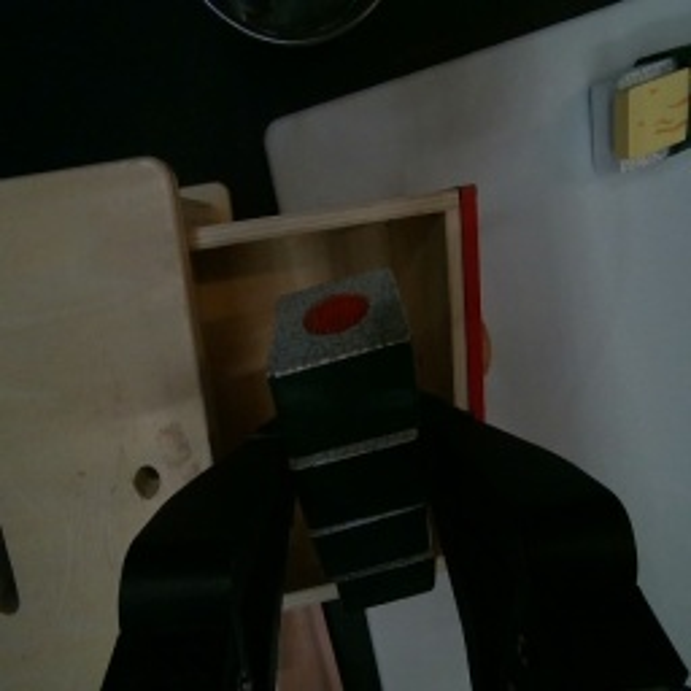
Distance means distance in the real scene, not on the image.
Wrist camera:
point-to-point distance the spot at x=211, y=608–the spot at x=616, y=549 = 2.7 inches.
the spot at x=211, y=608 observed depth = 2.7 inches.
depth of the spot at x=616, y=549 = 2.8 inches.
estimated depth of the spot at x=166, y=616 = 2.7 inches.
